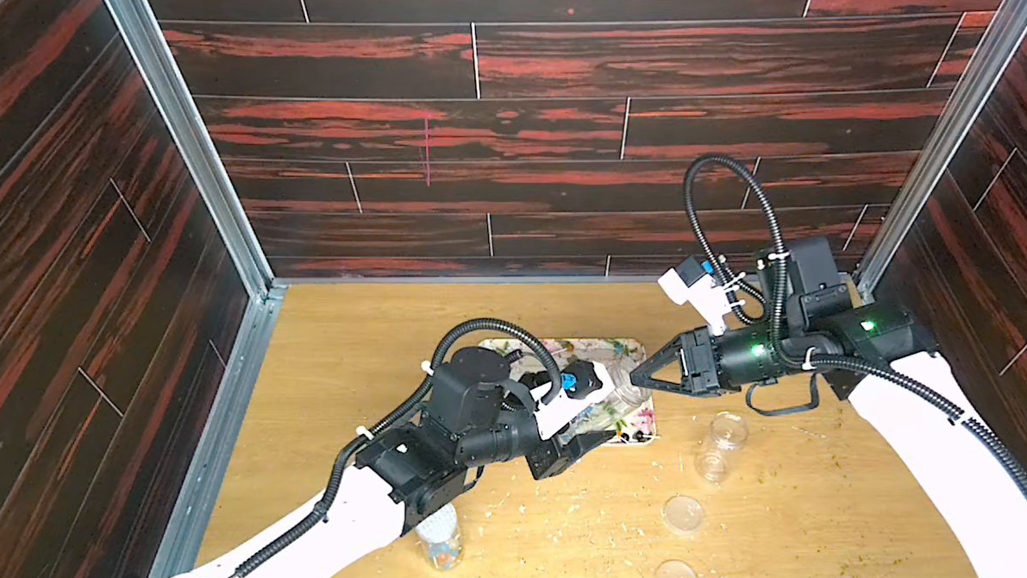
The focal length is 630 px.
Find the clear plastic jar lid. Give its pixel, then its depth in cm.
(685, 516), 92.4 cm
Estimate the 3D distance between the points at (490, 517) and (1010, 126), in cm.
92.1
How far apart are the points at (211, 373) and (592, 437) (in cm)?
75.1
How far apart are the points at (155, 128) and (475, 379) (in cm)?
73.5
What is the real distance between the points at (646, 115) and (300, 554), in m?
0.787
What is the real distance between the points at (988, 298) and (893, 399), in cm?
59.9
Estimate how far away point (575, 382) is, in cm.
60.3
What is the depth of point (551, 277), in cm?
123.9
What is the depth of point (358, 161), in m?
1.029
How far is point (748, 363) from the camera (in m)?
0.612
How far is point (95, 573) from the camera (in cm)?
80.2
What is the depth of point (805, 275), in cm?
56.7
